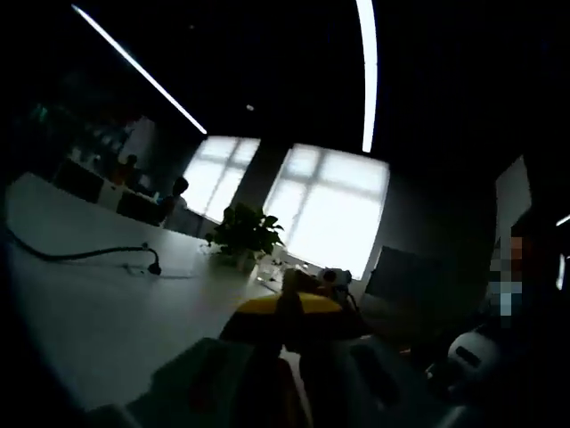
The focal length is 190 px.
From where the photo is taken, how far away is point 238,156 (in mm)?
3577

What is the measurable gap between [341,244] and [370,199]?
82.4 cm

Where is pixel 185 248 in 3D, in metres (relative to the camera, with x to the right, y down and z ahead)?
(-0.529, 0.189, 0.820)

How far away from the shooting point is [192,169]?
3848mm

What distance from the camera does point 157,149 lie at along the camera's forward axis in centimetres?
397.3

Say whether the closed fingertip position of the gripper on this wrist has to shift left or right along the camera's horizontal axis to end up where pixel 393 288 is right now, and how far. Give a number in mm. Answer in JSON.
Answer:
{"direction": "right", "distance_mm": 1325}

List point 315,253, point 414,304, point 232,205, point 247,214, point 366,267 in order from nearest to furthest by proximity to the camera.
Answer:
point 247,214 < point 414,304 < point 366,267 < point 315,253 < point 232,205

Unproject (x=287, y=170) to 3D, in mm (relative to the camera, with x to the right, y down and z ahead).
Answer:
(-55, -694, 3179)

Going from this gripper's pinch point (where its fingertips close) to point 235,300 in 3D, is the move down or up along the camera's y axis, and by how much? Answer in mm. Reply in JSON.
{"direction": "down", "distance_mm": 220}

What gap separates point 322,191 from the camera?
9.521 feet

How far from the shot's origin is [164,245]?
66.0cm

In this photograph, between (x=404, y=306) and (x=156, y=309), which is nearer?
(x=156, y=309)

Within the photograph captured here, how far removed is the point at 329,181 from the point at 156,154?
4.576m

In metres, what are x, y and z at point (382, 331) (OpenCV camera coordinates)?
(1.215, 1.586, 1.851)

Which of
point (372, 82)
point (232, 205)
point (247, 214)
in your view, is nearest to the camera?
point (247, 214)

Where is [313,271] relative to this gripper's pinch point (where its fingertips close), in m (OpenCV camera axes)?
(0.327, 0.818, 2.432)

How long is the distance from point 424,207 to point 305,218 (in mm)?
1916

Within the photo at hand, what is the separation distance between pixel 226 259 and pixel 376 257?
213.7 centimetres

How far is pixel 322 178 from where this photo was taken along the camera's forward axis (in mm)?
2963

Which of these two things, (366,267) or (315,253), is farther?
(315,253)

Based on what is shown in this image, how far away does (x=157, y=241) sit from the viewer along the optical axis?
65.7cm

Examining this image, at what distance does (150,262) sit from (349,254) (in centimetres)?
250.5

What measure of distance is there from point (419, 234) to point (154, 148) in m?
6.229

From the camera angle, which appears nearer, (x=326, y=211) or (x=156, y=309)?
(x=156, y=309)

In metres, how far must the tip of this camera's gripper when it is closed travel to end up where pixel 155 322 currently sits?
0.267

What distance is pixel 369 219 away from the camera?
2586 millimetres

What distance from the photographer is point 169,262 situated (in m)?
0.514
